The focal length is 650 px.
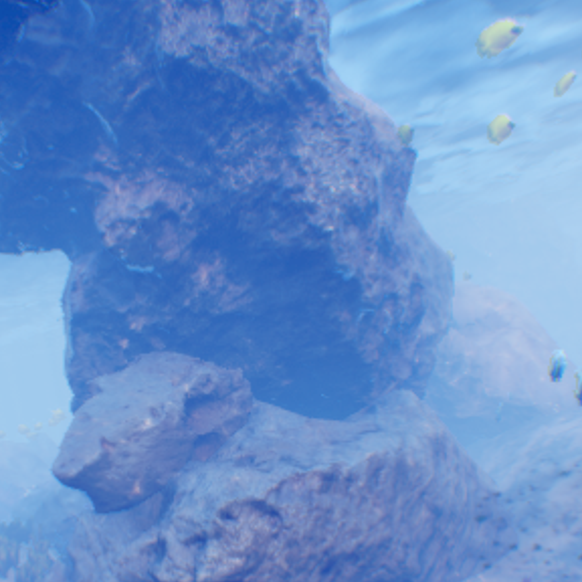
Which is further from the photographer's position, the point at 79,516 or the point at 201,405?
the point at 201,405

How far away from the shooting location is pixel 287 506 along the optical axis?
9.03 meters

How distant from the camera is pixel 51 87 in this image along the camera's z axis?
411 inches

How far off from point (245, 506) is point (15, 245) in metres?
7.18

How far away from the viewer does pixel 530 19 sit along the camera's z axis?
20565 millimetres

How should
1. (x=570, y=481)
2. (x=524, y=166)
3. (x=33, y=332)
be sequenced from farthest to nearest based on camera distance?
(x=33, y=332) → (x=524, y=166) → (x=570, y=481)

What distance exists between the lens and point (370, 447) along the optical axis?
34.7 feet

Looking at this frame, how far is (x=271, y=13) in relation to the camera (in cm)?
1062

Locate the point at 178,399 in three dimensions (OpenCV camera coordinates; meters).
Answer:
(-2.00, 1.93, 11.03)

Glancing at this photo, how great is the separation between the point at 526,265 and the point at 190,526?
43781 millimetres

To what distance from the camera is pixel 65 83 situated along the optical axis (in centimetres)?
1041

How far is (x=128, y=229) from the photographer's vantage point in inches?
430

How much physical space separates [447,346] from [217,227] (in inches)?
442

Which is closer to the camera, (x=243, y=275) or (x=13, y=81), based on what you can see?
(x=13, y=81)

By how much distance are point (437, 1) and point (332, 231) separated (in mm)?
9428

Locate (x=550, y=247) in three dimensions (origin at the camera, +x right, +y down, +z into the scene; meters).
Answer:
(17.34, -2.43, 48.18)

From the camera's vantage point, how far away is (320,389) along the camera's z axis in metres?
13.8

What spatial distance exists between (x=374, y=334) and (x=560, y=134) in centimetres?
2601

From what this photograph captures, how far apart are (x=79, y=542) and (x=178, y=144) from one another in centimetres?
682

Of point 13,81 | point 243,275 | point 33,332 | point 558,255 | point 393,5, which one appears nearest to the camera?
point 13,81

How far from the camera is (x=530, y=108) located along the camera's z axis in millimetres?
29225

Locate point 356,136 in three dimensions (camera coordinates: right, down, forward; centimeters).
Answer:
(100, -247, 1168)

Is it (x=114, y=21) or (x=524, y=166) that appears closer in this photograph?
(x=114, y=21)
